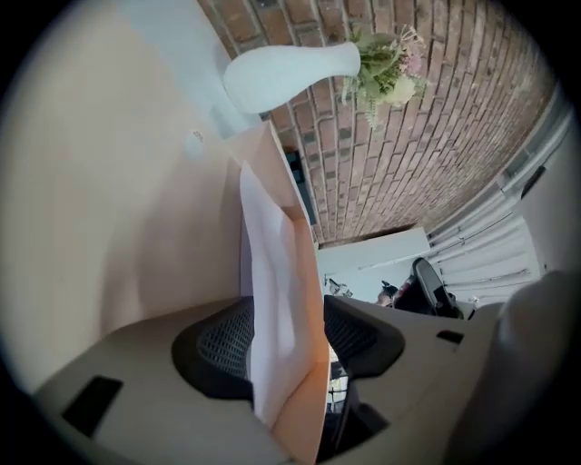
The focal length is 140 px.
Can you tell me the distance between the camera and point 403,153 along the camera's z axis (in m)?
0.436

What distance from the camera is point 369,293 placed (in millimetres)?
1423

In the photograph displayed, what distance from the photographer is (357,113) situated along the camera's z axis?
310 mm

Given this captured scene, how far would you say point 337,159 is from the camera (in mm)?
479

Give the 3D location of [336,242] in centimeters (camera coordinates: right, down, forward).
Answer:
(54.2, 13.2, 157.1)

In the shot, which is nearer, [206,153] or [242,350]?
[242,350]

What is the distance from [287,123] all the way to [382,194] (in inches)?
27.14

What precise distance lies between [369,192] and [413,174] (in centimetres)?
26.8

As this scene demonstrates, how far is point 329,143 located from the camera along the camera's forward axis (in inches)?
16.12

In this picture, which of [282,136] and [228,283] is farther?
[282,136]

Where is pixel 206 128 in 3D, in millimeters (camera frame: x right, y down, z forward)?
(-79, -98, 100)

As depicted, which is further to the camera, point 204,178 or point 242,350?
point 204,178

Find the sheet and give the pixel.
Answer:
(271, 272)

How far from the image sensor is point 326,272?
56.04 inches

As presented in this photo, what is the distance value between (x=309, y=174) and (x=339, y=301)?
21.55 inches

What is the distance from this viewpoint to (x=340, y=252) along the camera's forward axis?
55.80 inches

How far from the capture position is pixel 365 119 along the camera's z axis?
325mm
